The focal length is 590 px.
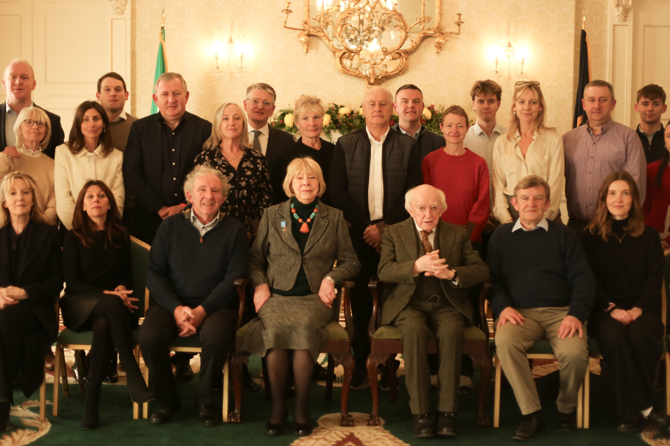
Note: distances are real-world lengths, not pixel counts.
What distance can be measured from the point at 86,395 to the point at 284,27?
18.9ft

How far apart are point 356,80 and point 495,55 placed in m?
1.84

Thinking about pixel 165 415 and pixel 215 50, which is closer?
pixel 165 415

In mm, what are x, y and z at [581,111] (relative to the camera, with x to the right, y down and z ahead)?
(3080, -1389, 7359)

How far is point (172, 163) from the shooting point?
4.07 metres

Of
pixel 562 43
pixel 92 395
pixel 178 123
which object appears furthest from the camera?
pixel 562 43

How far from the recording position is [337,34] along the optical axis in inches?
299

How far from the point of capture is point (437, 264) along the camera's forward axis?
10.5 ft

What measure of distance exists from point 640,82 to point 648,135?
319 cm

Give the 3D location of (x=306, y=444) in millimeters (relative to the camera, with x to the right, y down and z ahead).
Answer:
(-140, 1099, 2930)

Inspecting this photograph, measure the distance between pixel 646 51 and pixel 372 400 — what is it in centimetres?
639

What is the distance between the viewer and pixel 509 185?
12.8 ft

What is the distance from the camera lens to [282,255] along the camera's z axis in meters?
3.47

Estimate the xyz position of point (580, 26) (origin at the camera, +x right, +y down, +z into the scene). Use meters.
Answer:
(3.18, -2.55, 7.64)

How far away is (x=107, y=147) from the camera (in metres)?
3.96

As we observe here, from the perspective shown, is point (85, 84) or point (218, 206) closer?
point (218, 206)

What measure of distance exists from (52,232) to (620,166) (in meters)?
3.63

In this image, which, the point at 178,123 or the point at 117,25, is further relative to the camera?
the point at 117,25

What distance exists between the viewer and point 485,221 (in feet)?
12.6

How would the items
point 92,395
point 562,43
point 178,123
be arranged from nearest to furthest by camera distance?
point 92,395, point 178,123, point 562,43

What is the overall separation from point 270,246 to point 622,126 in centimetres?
251

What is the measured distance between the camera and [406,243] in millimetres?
3420

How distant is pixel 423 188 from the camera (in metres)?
3.37
